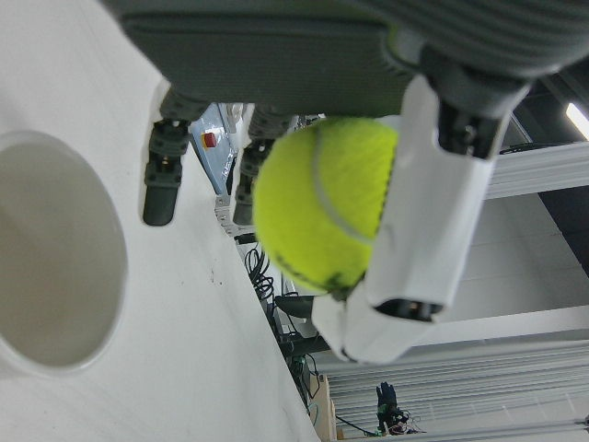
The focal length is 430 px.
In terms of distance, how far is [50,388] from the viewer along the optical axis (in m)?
0.265

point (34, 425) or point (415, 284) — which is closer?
point (415, 284)

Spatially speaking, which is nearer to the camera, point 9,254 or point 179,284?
point 9,254

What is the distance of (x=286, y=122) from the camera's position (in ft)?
0.568

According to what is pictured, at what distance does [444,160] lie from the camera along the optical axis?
0.073 metres

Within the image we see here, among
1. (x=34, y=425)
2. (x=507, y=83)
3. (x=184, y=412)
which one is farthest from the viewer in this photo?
(x=184, y=412)

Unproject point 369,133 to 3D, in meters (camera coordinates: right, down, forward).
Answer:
(0.019, -0.022, 0.112)

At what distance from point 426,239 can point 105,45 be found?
1.345ft

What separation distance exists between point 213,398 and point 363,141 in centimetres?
50.9

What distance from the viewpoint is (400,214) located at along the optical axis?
7.9 centimetres

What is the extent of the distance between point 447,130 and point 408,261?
0.025m

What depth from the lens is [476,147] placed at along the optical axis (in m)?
0.073

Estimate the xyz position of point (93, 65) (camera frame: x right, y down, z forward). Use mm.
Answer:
(-177, -134, 370)

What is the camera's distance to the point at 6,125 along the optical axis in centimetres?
25.6

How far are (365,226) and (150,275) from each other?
1.161ft

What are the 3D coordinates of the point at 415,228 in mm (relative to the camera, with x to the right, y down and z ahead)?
(22, 2, 78)

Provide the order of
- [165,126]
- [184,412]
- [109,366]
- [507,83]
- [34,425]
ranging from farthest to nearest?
1. [184,412]
2. [109,366]
3. [34,425]
4. [165,126]
5. [507,83]

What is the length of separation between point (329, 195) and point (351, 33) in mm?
42

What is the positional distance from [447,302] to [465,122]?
33mm

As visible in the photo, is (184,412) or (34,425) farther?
(184,412)

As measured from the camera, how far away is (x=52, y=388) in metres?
0.267

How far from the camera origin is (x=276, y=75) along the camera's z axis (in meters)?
0.095

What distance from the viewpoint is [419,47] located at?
0.075m
